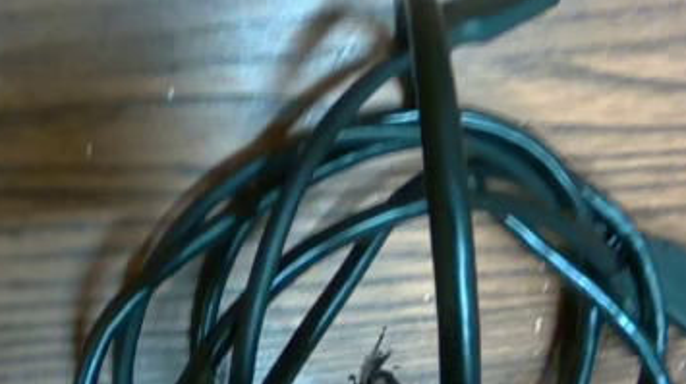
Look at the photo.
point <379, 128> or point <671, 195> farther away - Point <671, 195>
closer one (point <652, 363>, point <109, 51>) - Point <109, 51>
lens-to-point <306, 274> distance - 5.5 inches
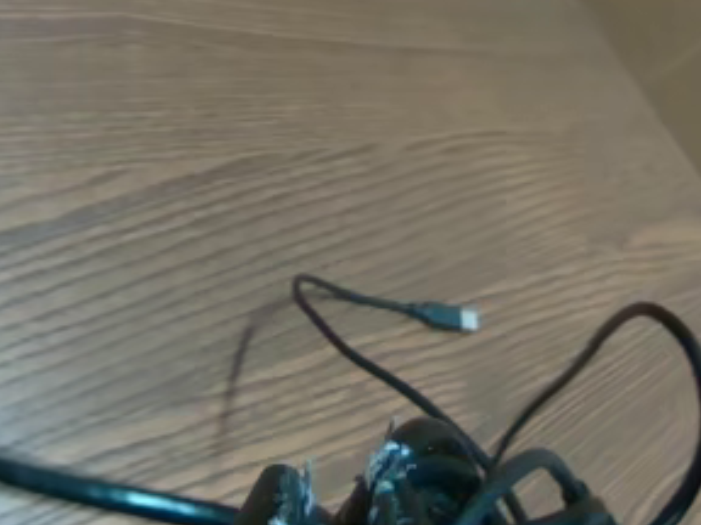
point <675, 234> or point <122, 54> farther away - Point <675, 234>
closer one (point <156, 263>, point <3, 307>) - Point <3, 307>
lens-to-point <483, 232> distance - 22.2 inches
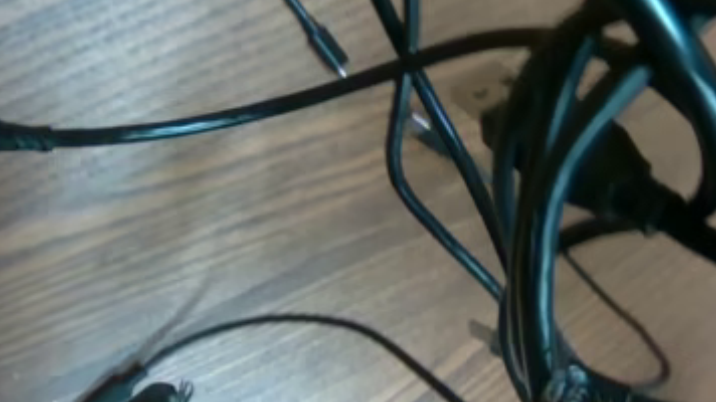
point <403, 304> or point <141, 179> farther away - Point <403, 304>
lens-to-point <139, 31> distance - 11.9 inches
